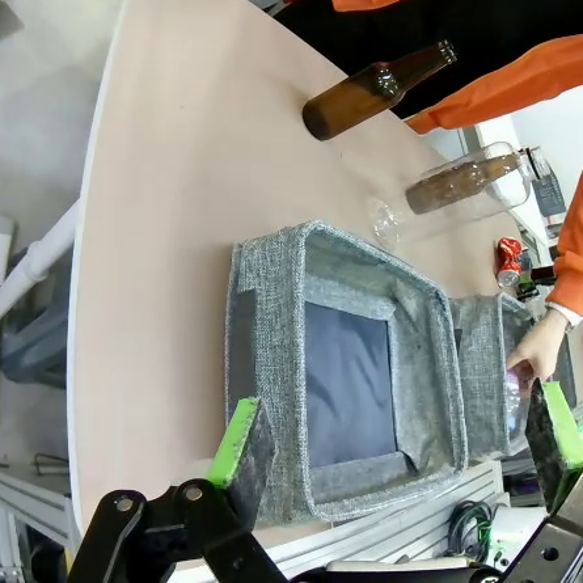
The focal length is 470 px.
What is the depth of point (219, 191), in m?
0.41
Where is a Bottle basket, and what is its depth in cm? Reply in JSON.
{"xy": [274, 346], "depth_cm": 33.5}
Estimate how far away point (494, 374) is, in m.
0.57
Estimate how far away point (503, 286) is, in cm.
101.0
